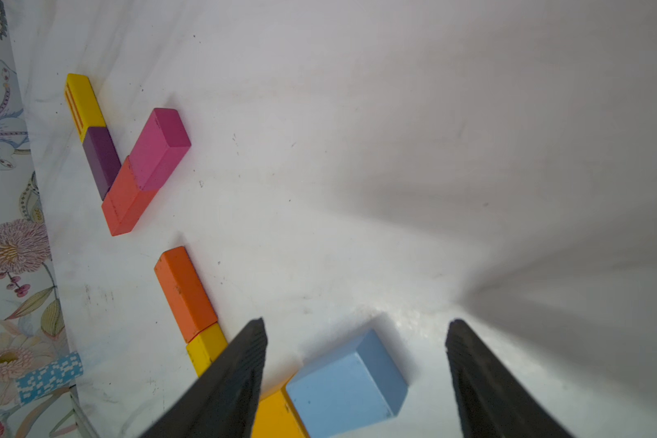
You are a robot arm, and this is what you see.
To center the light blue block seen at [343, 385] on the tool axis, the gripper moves 0.5 cm to the left and 4.2 cm down.
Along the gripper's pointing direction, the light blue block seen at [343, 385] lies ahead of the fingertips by 0.9 cm.
